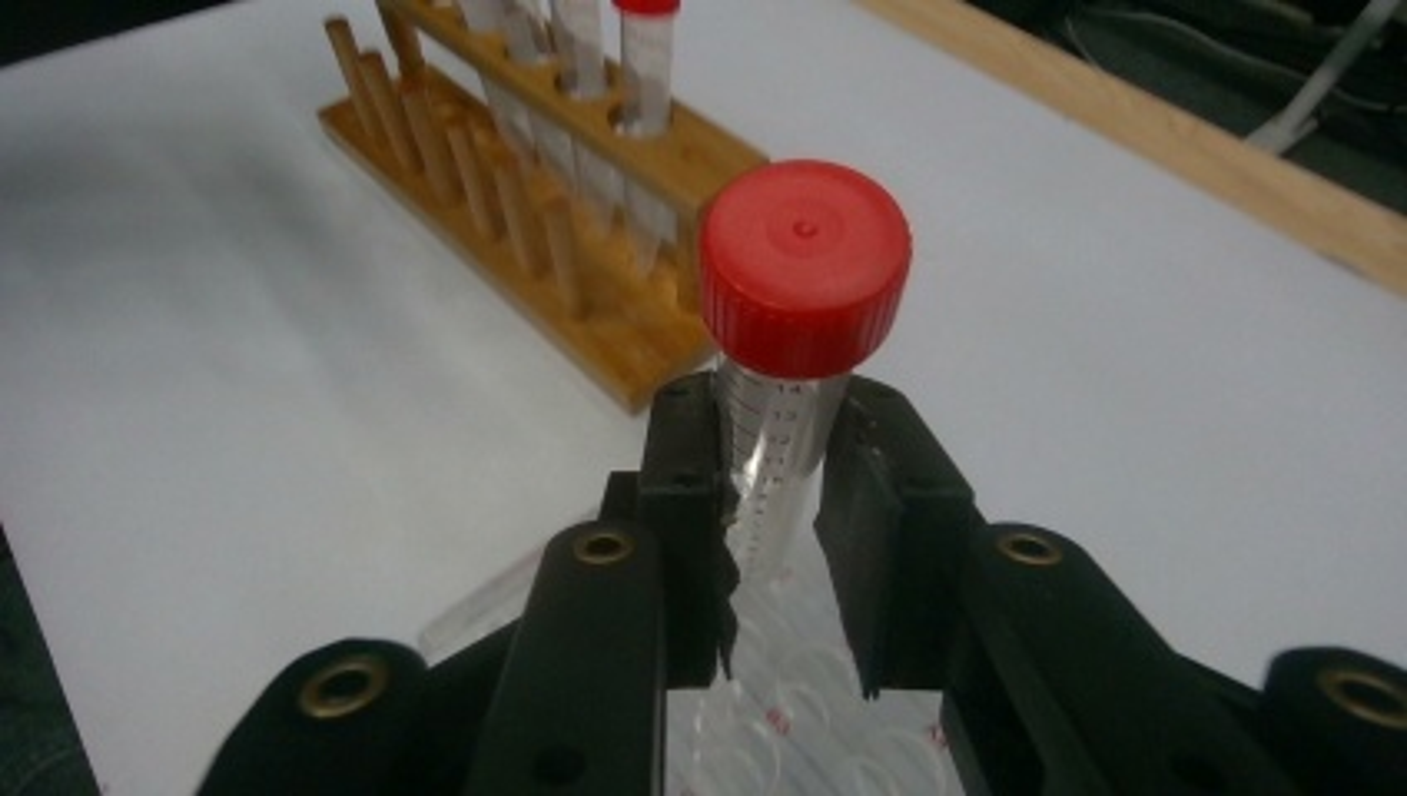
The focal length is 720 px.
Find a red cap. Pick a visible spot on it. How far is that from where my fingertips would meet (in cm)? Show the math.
Where the fingertips would meet: pixel (759, 439), depth: about 11.2 cm
Red cap: pixel (804, 240), depth: about 5.5 cm
Ahead = object depth - fingertip depth = 5.5 - 11.2 = -5.7 cm
Right of the fingertips: about -0.1 cm
Down from the fingertips: about -1.9 cm
Distance = sqrt(ahead^2 + right^2 + down^2) = sqrt((-5.7)^2 + (-0.1)^2 + (-1.9)^2) = 6.0 cm
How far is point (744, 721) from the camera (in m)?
0.202
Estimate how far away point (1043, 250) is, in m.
0.339
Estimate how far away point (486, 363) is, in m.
0.292
